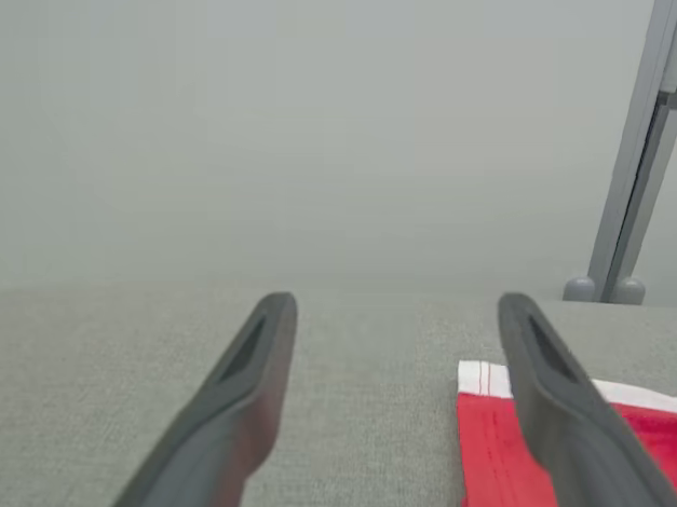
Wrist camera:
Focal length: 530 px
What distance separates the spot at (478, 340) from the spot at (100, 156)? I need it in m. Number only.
0.558

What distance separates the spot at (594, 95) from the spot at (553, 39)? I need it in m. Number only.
0.080

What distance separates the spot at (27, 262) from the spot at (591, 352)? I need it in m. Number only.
0.763

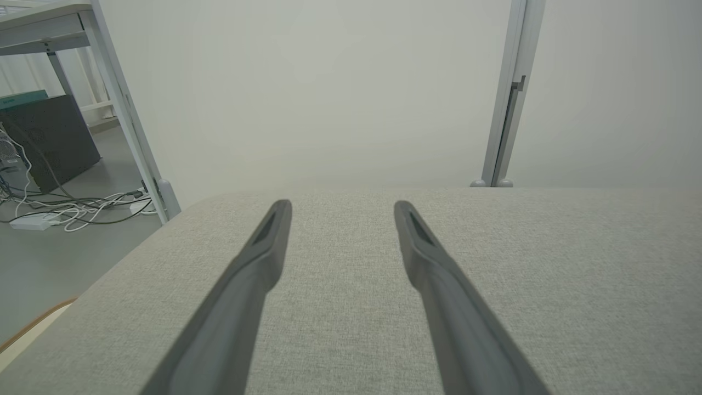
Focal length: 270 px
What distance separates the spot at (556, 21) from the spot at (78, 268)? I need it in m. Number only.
1.547

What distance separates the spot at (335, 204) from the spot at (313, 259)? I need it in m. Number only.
0.122

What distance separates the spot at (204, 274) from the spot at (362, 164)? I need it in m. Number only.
0.521

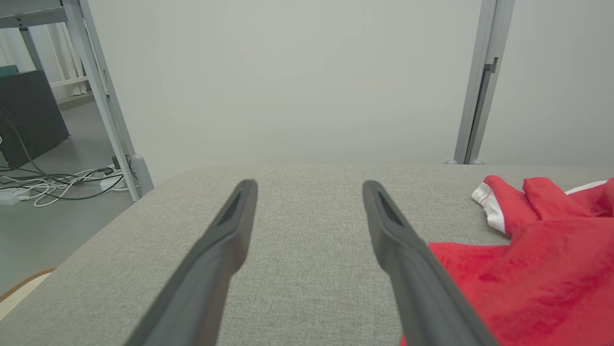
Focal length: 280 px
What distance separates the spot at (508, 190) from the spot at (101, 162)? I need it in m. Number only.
1.729

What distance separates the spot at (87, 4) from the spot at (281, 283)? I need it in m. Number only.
0.883

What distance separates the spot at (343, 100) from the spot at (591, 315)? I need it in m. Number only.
0.621

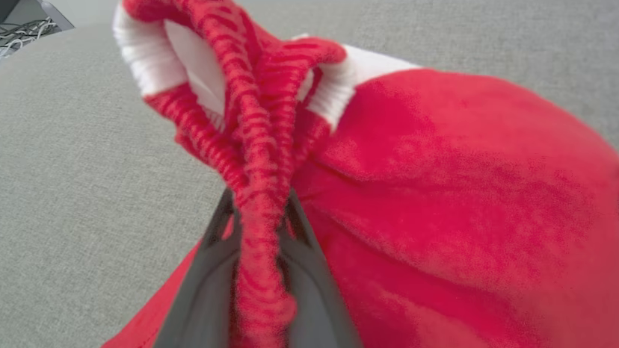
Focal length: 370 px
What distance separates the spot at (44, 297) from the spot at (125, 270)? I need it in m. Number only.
0.061

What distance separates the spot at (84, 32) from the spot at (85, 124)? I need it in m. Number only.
0.192

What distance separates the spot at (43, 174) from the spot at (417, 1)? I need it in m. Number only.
0.300

